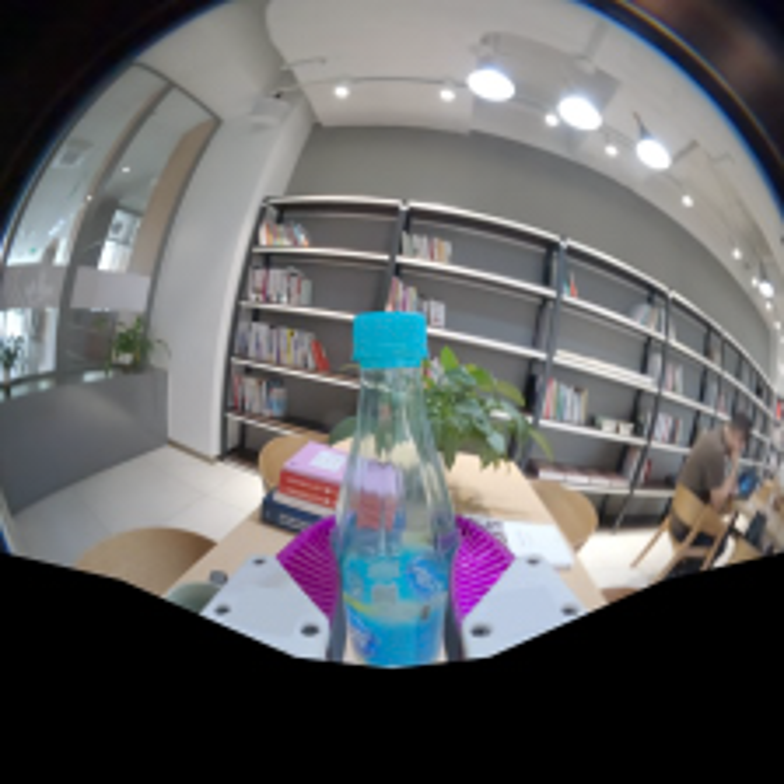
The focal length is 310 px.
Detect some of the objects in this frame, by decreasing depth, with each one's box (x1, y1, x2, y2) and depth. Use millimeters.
bookshelf: [220, 196, 774, 528], 1987 mm
wooden chair: [259, 434, 329, 490], 891 mm
wooden chair: [532, 480, 598, 550], 860 mm
open white book: [472, 514, 574, 570], 536 mm
red book: [280, 469, 340, 500], 485 mm
dark blue book: [259, 490, 322, 532], 477 mm

